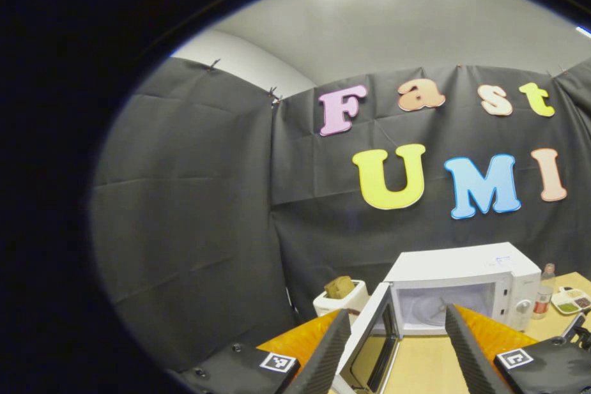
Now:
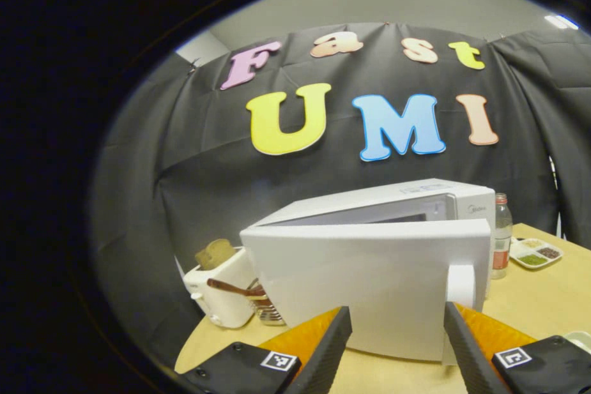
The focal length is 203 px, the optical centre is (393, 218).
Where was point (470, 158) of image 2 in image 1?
[541, 214]
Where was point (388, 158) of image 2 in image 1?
[474, 216]
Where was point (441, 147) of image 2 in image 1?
[517, 205]
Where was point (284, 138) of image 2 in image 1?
[390, 195]
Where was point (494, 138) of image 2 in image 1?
[562, 194]
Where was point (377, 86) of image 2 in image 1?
[463, 147]
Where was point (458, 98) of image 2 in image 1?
[533, 153]
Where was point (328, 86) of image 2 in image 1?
[422, 148]
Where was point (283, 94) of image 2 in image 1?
[384, 152]
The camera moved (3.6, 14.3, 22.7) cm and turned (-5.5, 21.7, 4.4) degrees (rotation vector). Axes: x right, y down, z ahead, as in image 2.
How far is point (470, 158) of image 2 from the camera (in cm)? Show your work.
Same point in image 1: (541, 214)
Lens distortion: too large to triangulate
Estimated depth ≈ 84.8 cm
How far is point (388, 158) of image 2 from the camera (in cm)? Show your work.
Same point in image 1: (474, 216)
Lens distortion: too large to triangulate
Estimated depth ≈ 76.7 cm
